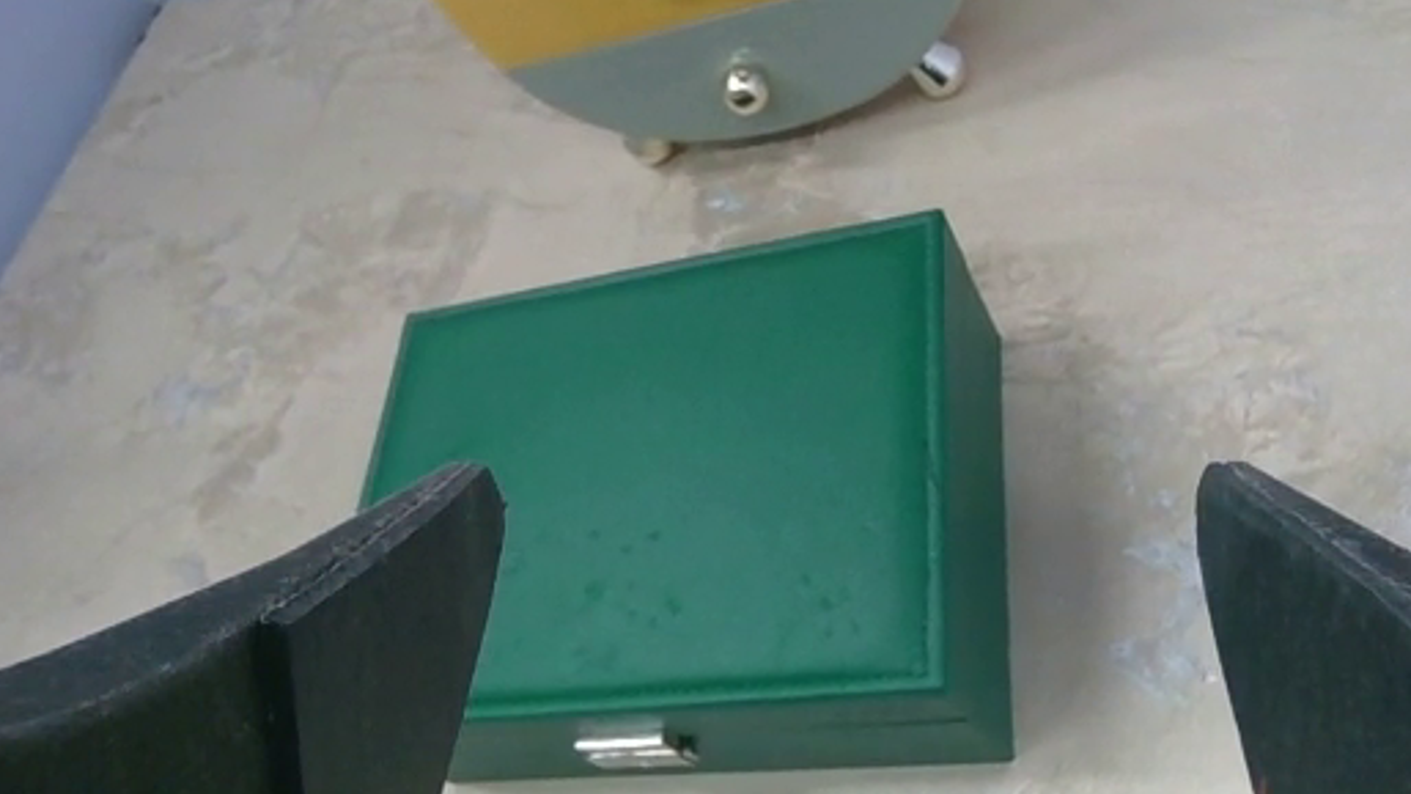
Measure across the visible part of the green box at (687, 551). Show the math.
Physical size ≈ 17.9 cm
Endpoints: (677, 265), (695, 771)
Apparent size = √((695 - 677)² + (771 - 265)²) = 506 px
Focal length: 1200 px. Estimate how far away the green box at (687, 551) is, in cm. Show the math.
Distance from the camera = focal length × physical size / apparent size = 1200 × 17.9 / 506 = 42.5 cm
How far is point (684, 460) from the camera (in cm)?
40.3
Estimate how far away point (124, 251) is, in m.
0.74
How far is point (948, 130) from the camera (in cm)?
55.7
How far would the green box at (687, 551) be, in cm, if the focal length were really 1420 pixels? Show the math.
Distance from the camera = focal length × physical size / apparent size = 1420 × 17.9 / 506 = 50.2 cm
